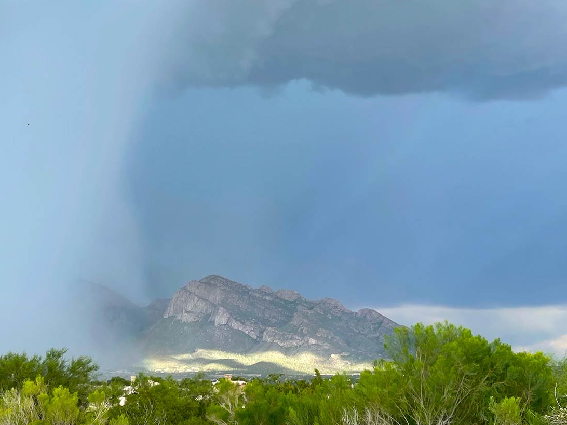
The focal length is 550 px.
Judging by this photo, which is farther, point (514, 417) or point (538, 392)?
point (538, 392)

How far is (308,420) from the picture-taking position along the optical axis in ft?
35.7

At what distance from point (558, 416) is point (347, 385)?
403 cm

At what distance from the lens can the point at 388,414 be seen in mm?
9891

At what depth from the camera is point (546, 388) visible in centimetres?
1142

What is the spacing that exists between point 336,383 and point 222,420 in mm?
3139

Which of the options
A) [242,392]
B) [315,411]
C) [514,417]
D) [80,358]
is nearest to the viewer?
[514,417]

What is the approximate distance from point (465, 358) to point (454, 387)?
1230mm

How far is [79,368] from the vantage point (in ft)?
80.8

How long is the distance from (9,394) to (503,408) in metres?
10.6

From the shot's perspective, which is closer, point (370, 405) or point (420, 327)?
point (370, 405)

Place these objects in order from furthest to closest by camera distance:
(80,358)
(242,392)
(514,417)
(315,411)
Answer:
(80,358) > (242,392) > (315,411) > (514,417)

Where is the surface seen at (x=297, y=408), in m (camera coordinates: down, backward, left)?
(3.91, -10.99, -0.27)

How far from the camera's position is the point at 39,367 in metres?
23.3

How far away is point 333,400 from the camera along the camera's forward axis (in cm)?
1060

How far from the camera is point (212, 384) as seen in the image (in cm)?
2856

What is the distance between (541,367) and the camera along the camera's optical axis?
462 inches

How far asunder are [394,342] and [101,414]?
22.8 feet

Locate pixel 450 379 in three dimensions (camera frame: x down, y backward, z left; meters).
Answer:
(2.92, -9.86, -2.89)

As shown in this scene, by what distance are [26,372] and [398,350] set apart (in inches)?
706

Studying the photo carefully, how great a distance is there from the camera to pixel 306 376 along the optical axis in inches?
2187

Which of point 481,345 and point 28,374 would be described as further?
point 28,374

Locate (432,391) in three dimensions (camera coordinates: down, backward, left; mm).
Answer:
(3104, -9715, -2547)
